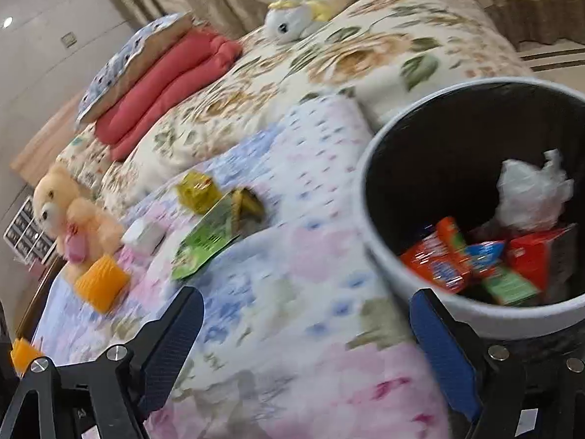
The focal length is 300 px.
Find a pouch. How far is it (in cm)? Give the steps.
Location: (209, 237)
Edge pixels: (173, 259), (260, 199)
Span in the image = sqrt((260 - 173)**2 + (259 - 199)**2) = 106 px
Actual span ~ 10.5 cm
Distance = focal length * actual span / span in the image = 300 * 10.5 / 106 = 29.7 cm
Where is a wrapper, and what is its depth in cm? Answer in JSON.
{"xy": [200, 191], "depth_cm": 34.0}
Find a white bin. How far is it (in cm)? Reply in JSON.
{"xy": [485, 309], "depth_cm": 10.5}
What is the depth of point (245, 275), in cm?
25.4
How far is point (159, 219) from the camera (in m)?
0.451
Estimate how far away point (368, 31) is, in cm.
47.1
